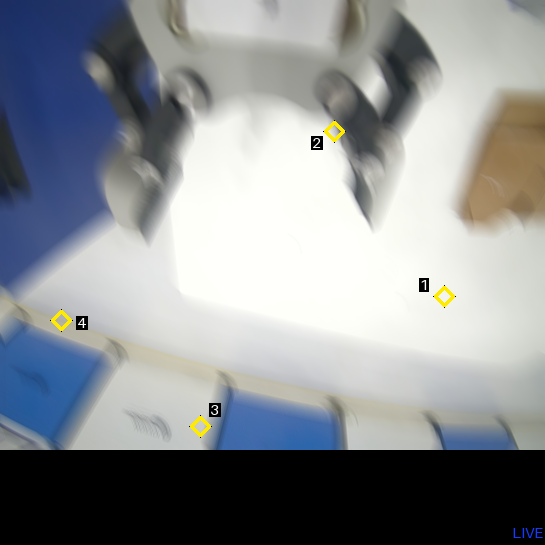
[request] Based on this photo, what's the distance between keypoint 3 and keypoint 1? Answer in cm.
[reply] 283 cm.
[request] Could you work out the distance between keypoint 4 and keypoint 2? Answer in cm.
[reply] 370 cm.
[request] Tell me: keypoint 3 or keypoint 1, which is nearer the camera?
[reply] Keypoint 1.
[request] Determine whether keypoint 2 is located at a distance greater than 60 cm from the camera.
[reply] No.
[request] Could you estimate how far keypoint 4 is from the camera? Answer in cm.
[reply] 250 cm.
